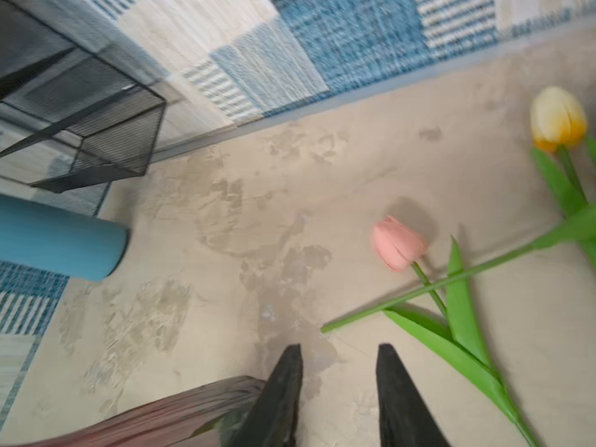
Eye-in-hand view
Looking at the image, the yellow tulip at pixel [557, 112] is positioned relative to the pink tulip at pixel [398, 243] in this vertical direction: up.
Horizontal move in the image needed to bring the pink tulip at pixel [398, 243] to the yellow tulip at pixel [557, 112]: right.
